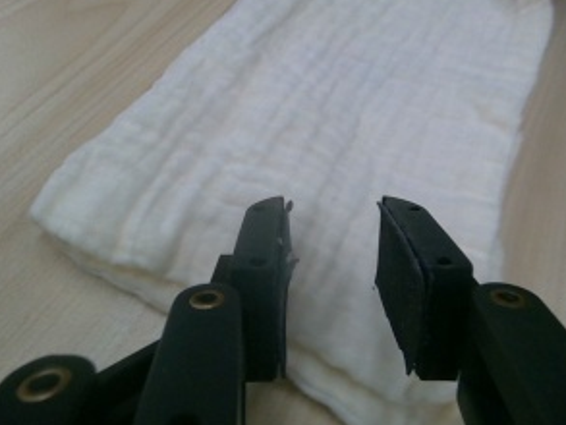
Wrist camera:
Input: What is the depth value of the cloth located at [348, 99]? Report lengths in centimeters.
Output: About 17.9cm.
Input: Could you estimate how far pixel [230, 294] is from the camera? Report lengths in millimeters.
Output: About 71mm.
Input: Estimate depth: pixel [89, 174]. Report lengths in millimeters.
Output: About 141mm.
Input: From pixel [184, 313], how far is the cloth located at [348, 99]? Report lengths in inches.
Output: About 5.4in.
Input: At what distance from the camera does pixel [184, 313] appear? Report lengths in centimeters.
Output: About 6.6cm.
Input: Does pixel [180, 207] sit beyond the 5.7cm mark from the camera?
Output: Yes.
